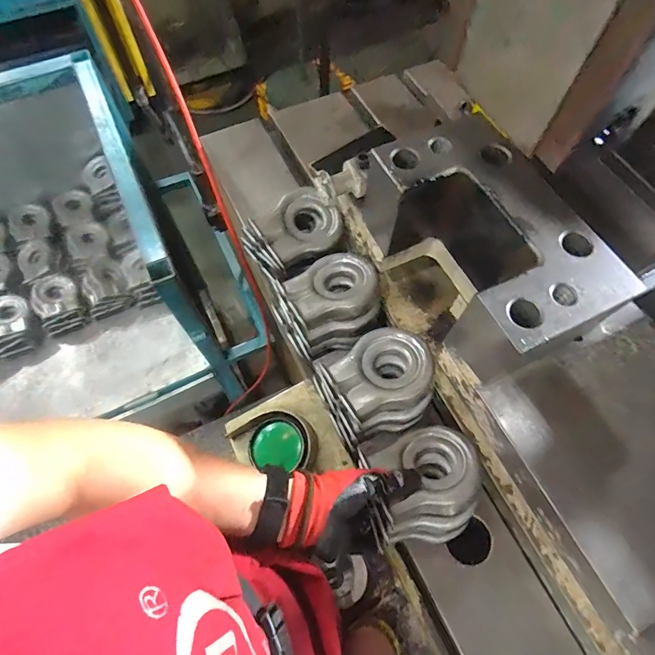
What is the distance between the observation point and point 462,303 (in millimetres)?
530

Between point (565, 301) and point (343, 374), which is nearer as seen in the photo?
point (565, 301)

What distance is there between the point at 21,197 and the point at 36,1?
1.005 meters

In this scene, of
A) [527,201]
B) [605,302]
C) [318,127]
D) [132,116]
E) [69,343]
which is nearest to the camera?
[605,302]

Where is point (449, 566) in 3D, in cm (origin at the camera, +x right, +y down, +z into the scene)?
(13.7, 26.9, 46.8)

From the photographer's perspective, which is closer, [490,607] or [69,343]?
[490,607]

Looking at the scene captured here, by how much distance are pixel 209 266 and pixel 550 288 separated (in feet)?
5.882

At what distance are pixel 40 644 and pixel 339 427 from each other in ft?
1.188

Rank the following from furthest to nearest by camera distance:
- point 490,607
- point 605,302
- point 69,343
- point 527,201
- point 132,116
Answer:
point 132,116
point 69,343
point 490,607
point 527,201
point 605,302

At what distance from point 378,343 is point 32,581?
1.263 feet

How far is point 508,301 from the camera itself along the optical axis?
0.336m

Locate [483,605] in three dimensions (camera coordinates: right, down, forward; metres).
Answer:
(0.171, 0.304, 0.457)

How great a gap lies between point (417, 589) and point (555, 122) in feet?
1.546

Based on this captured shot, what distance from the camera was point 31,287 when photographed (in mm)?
1008

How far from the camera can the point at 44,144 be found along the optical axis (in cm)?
103.3

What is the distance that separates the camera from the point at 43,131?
1007 mm

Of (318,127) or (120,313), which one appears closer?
(318,127)

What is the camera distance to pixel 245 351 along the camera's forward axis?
1039 mm

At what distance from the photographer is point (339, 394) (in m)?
0.460

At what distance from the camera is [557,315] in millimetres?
332

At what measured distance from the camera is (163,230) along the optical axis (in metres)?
1.345

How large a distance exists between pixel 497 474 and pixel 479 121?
37.9 centimetres

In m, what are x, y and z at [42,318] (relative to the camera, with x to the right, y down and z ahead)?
(-0.673, -0.023, 0.979)
